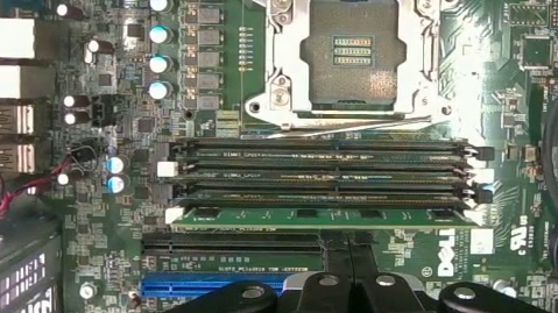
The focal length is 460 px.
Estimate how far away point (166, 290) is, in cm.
22.1
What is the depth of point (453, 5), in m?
0.23
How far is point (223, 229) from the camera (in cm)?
22.8
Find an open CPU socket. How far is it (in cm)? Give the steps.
Location: (343, 48)
Endpoints: (265, 49), (438, 45)
Size in the image = sqrt((438 - 265)^2 + (49 - 45)^2) = 173 px
Real size: about 8.4 cm
Distance = focal length * real size / size in the image = 460 * 8.4 / 173 = 22.3 cm
